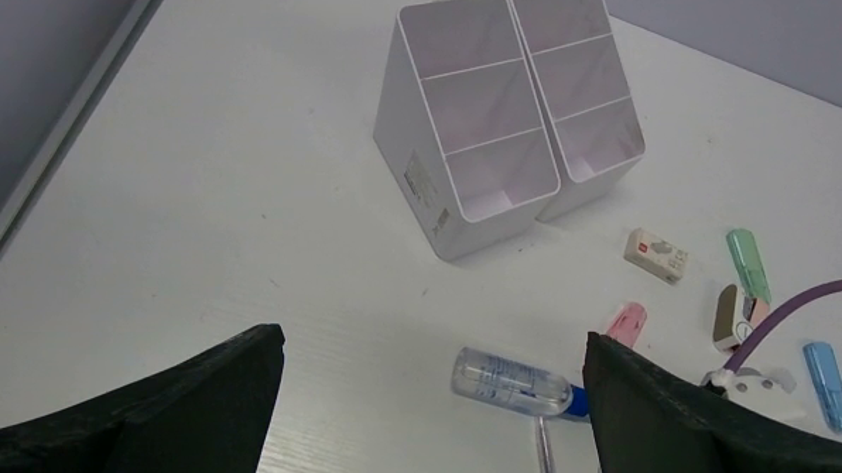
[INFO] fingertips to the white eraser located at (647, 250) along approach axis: 26.6 centimetres.
